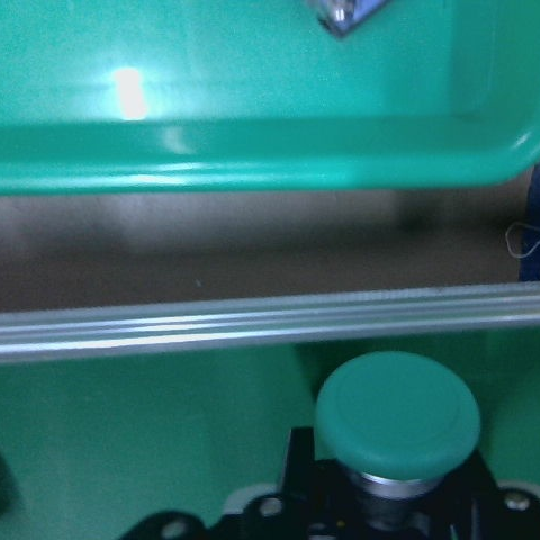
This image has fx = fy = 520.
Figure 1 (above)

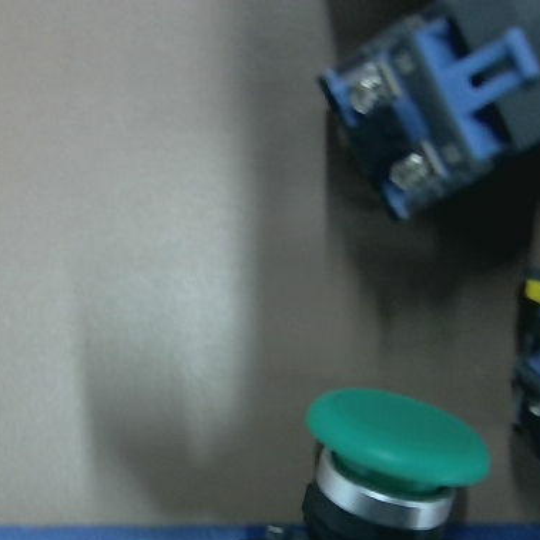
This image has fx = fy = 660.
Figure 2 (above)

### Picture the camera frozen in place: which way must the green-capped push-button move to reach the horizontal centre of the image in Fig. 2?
left

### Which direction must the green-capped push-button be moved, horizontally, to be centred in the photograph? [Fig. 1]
left

